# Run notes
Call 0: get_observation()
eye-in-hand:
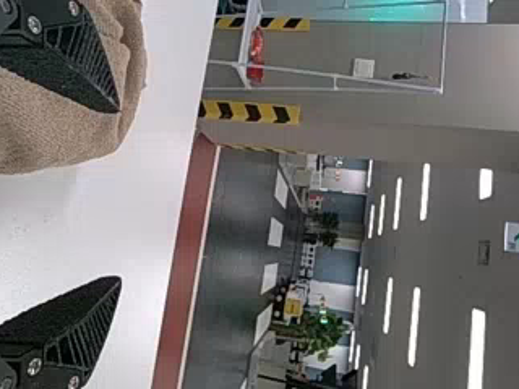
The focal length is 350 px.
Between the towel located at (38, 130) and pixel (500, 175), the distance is 4.22 metres.
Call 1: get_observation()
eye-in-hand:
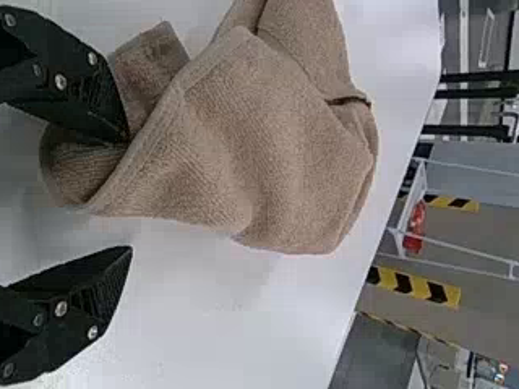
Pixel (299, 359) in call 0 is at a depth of 9.87 metres.
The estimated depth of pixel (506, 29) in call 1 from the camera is 7.47 metres.
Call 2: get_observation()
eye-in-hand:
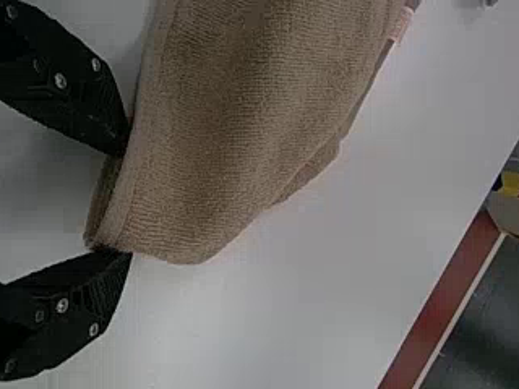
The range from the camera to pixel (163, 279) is 0.23 metres.
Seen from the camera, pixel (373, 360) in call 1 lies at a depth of 3.79 metres.
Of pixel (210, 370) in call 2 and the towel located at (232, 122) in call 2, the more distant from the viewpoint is pixel (210, 370) in call 2.
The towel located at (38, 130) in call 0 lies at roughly 0.21 metres from the camera.
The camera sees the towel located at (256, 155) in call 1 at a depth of 0.21 metres.
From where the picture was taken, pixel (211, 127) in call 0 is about 2.62 metres away.
